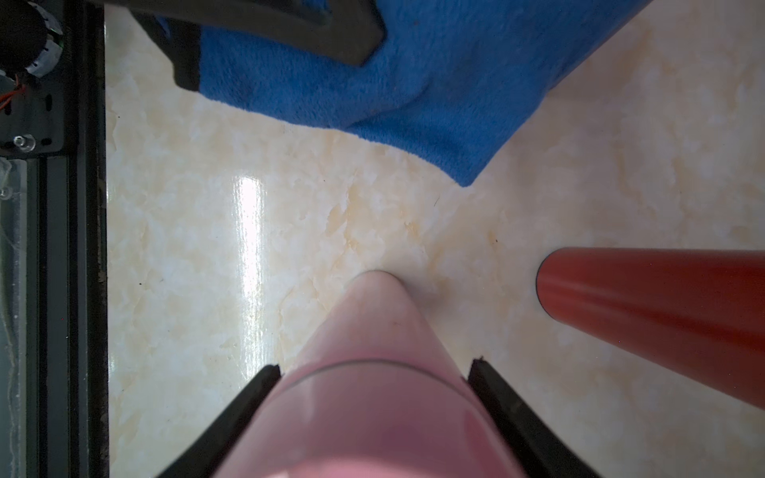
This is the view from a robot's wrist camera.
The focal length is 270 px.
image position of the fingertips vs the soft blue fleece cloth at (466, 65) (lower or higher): Lower.
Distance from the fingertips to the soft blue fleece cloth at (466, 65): 11.2 cm.
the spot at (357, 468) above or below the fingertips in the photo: Below.
